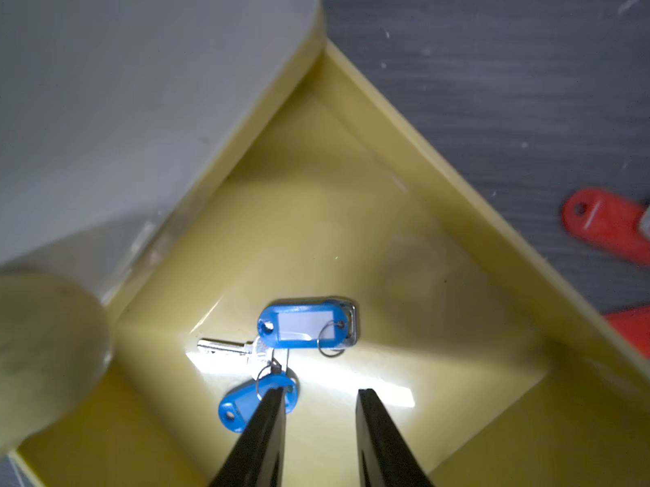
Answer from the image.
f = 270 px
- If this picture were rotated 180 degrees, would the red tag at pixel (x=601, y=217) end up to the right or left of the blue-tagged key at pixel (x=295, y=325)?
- left
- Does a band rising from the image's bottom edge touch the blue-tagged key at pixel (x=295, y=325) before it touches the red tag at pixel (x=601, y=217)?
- yes
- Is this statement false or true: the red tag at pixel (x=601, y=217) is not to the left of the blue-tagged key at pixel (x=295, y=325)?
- true
